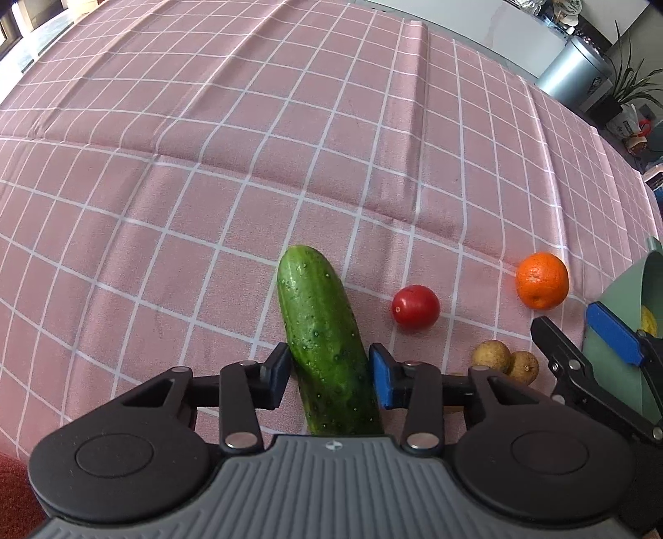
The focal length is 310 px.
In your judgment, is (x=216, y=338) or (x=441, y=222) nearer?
(x=216, y=338)

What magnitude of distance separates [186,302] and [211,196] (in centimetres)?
6.9

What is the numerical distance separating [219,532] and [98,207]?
8.42 inches

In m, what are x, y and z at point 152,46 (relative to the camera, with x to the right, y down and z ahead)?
(-0.193, -0.247, 0.217)

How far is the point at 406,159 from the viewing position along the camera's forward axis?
21.5 centimetres

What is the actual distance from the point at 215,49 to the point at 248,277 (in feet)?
0.78

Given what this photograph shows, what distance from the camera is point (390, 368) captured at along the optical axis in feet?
0.35

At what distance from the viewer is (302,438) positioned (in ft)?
0.20

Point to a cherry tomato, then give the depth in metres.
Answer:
[415, 307], 0.164 metres

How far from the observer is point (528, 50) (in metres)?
0.97

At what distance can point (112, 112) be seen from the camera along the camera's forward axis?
185mm

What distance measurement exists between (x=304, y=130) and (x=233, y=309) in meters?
0.14

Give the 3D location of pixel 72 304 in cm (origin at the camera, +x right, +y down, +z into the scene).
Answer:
(-16.7, 1.8, 14.5)

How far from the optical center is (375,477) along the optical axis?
5.0 centimetres

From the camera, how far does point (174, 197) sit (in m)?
0.18

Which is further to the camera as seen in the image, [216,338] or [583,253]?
[583,253]

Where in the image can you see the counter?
(207, 166)

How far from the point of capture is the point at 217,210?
0.18 meters

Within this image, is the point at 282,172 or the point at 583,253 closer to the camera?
the point at 282,172
